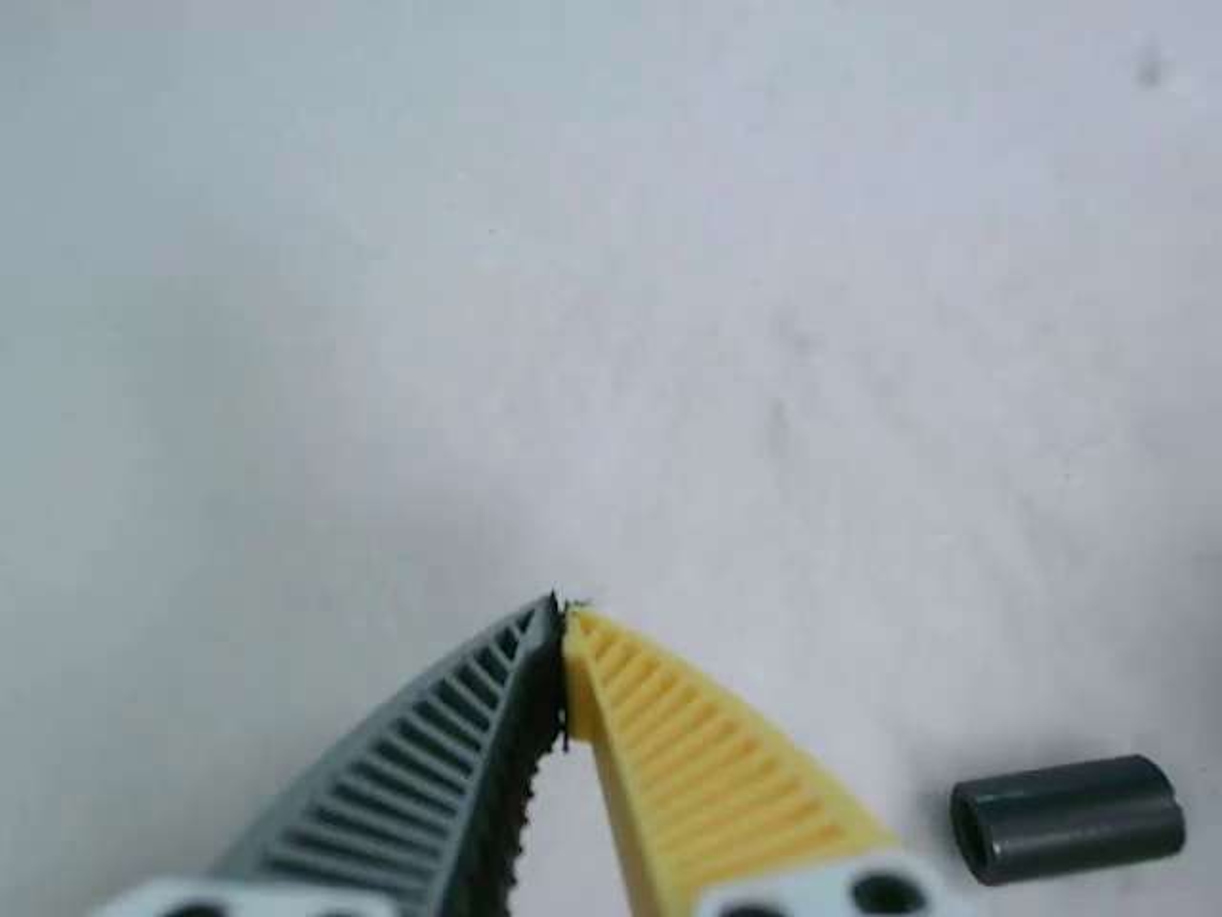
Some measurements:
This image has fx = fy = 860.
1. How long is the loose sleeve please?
1.6 inches
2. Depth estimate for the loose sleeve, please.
6.3 inches
